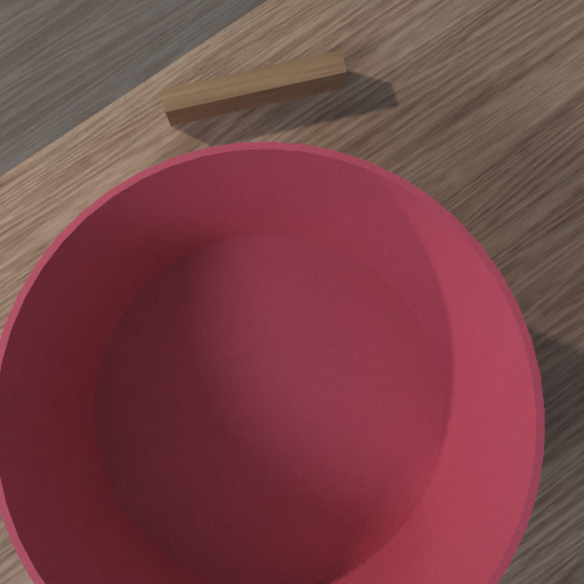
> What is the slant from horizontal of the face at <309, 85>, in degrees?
89
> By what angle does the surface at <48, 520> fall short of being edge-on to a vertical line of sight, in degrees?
8
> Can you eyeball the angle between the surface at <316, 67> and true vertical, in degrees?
90
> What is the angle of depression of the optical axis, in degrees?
80
